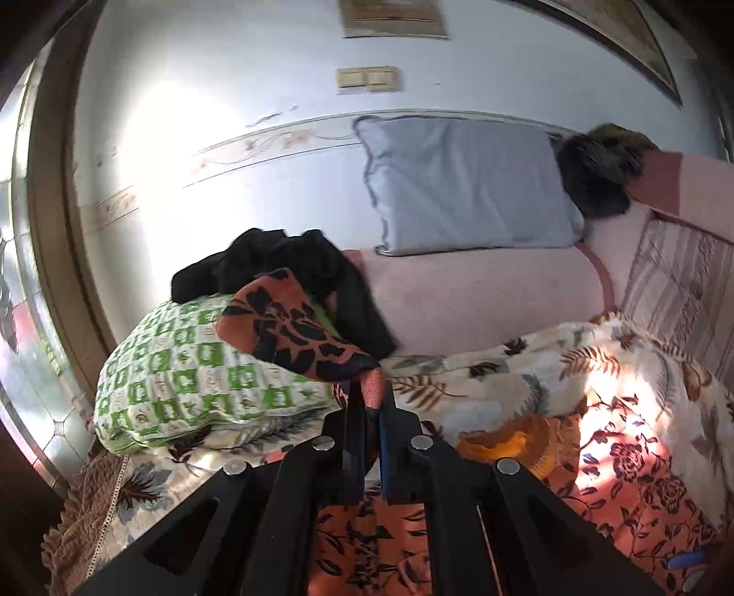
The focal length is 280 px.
deeper of the pink blanket at column 482, row 298 and the point at column 174, row 355 ... The pink blanket at column 482, row 298.
point-to-point distance the leaf-patterned bedspread at column 482, row 372–the pink blanket at column 482, row 298 ... 154 mm.
camera depth of the leaf-patterned bedspread at column 482, row 372 ... 508 mm.
the point at column 341, row 295 distance to camera ... 556 mm.
Euclidean distance the point at column 341, row 295 to the point at column 574, row 344 ... 539 mm.
the point at column 522, row 348 distance from lens ... 532 mm.
distance camera to the point at column 157, row 159 ... 597 mm.
